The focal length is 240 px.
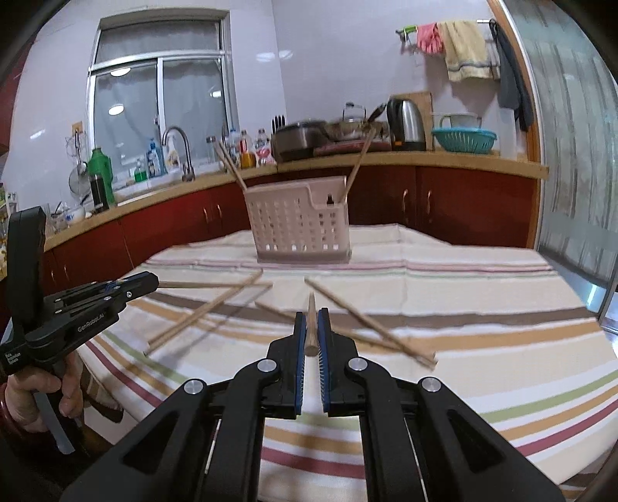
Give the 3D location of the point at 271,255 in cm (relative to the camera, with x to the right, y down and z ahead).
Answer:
(-7.4, -0.9, 45.6)

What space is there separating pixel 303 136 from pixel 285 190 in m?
0.93

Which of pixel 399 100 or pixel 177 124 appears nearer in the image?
pixel 399 100

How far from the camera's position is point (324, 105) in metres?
1.40

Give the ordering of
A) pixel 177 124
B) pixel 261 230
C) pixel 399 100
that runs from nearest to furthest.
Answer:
pixel 261 230, pixel 399 100, pixel 177 124

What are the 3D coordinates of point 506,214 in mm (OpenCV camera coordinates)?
(536, -126, 474)

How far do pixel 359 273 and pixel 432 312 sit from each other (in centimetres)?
14.4

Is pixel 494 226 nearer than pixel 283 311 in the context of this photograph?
No

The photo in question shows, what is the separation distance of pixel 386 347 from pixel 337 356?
16.2cm

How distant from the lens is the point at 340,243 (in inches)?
15.93

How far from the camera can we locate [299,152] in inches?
46.15

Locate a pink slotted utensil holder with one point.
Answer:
(297, 224)

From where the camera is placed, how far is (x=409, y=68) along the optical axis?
2.897 feet

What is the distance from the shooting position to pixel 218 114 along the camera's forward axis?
4.858 feet

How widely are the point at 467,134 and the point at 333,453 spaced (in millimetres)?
992

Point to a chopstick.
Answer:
(311,305)

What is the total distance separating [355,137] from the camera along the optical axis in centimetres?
98.7

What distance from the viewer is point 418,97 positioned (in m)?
0.93

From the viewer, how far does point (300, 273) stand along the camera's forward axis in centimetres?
40.6
